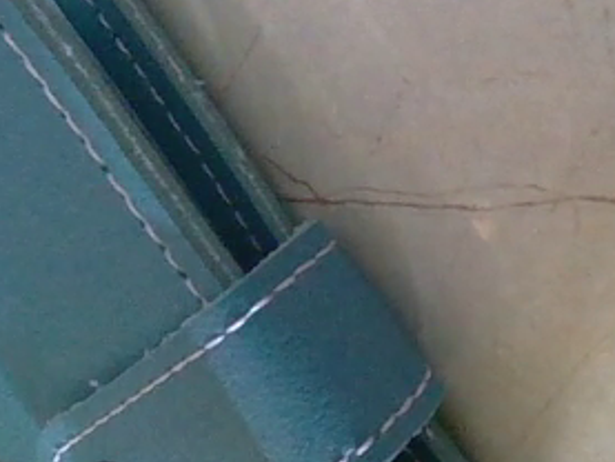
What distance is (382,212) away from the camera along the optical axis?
87 millimetres

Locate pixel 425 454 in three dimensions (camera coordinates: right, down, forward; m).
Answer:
(0.012, 0.023, 0.088)

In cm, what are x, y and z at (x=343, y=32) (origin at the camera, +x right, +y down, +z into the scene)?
(0.3, -1.8, 8.0)

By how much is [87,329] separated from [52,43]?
0.030 meters

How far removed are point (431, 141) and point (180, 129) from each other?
0.082 ft

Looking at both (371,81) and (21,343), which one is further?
(21,343)

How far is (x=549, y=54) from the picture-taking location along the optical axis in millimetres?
69

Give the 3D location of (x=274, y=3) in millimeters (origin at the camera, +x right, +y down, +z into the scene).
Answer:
(-3, -21, 84)

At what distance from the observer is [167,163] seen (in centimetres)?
8.8

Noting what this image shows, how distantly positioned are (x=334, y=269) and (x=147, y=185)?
19mm

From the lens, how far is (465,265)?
83 millimetres

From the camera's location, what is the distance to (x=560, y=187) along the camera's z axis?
7.3 cm

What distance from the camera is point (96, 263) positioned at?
0.297 ft

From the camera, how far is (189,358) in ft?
0.279

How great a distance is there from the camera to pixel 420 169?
0.267 ft

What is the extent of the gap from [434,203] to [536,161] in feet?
0.040

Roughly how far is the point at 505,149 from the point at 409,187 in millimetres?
11

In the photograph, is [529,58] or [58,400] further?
[58,400]

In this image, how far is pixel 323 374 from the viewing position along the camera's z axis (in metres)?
0.080

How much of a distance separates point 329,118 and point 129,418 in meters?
0.037

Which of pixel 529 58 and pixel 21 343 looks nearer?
pixel 529 58
